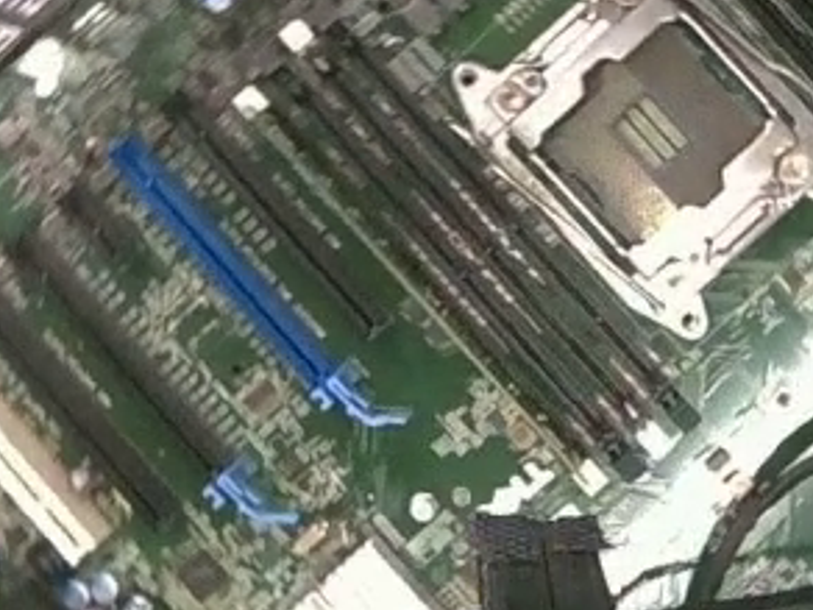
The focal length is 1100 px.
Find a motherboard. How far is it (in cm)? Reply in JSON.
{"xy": [502, 137], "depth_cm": 31.9}
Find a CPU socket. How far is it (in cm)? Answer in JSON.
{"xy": [638, 123], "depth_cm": 31.8}
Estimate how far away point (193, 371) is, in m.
0.32
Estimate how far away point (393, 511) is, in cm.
31.8
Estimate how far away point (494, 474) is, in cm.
31.7
